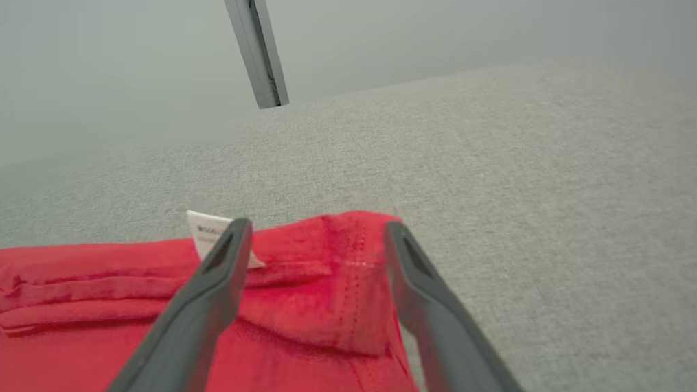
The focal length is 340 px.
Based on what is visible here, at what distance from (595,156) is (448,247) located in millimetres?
125

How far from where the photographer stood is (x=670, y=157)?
21.3 centimetres

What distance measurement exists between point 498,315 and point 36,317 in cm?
22.2

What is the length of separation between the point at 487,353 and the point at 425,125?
9.07 inches

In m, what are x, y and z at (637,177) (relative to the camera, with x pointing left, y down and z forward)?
(-0.166, -0.011, 0.202)

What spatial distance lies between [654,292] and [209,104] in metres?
0.684

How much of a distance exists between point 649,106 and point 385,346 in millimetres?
280

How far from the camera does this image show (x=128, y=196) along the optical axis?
0.810 feet

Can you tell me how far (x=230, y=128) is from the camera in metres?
0.331

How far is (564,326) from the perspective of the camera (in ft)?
0.454

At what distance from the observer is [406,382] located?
0.415 feet

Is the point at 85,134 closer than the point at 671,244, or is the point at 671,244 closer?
the point at 671,244

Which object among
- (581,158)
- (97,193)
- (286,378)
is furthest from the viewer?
(97,193)

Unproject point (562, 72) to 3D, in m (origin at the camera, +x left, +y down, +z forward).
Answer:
(-0.204, -0.118, 0.337)

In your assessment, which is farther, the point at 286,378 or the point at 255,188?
the point at 255,188

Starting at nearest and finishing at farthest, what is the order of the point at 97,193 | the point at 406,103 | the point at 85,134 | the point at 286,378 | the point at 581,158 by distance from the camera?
the point at 286,378
the point at 581,158
the point at 97,193
the point at 406,103
the point at 85,134

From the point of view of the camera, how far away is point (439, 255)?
0.171m

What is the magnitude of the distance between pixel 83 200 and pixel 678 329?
368 millimetres

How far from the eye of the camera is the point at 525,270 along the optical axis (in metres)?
0.160

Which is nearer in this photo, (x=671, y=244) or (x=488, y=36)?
(x=671, y=244)

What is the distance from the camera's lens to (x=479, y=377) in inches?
2.39

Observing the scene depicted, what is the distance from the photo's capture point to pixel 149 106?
0.640m

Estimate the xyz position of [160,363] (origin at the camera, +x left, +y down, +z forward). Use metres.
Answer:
(0.035, 0.031, 0.058)
